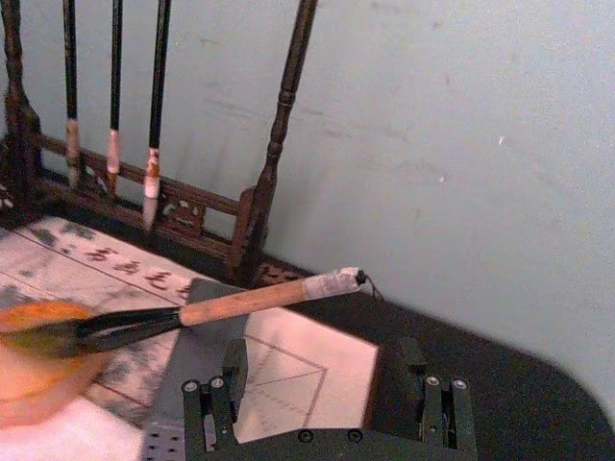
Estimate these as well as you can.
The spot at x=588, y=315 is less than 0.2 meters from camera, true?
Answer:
No.
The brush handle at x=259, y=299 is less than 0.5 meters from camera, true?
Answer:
Yes.
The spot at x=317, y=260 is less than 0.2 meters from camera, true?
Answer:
No.
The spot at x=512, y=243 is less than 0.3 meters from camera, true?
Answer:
No.
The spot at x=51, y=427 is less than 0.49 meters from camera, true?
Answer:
Yes.
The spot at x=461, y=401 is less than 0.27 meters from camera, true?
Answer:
Yes.
